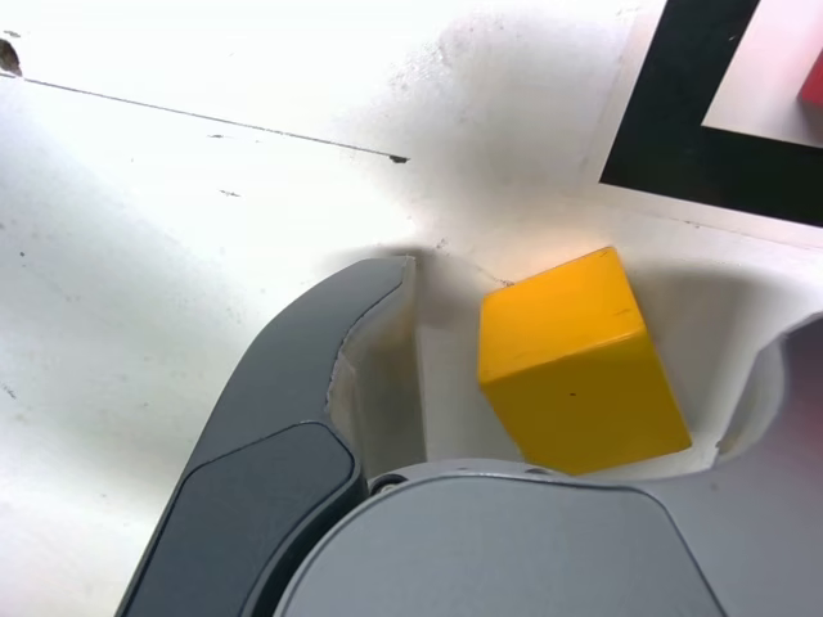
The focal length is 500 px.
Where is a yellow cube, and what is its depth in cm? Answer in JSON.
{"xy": [580, 368], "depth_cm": 11.4}
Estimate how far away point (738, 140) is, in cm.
11.9
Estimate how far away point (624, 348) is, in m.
0.110
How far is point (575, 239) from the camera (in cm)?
13.9
